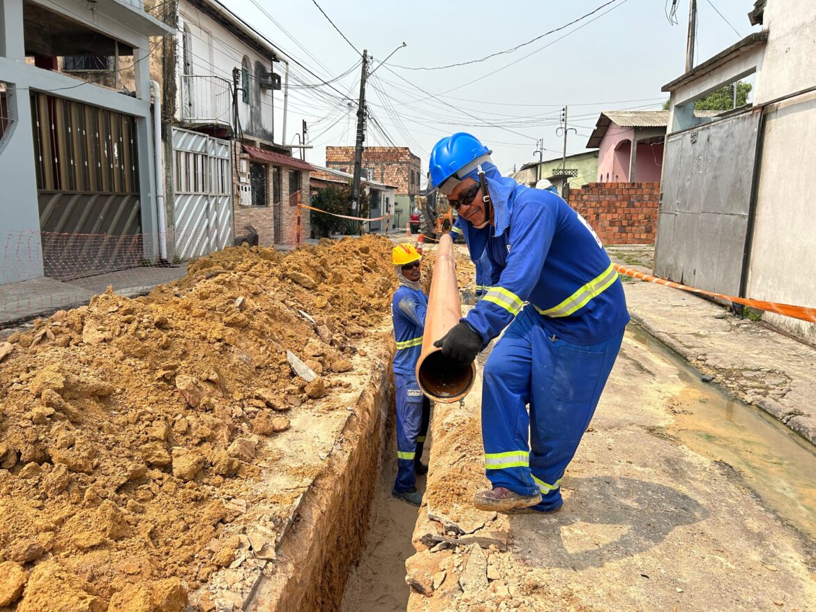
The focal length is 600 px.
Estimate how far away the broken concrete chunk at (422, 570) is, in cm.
291.2
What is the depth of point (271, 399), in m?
4.789
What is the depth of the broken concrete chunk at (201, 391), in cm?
420.3
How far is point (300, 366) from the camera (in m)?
5.471
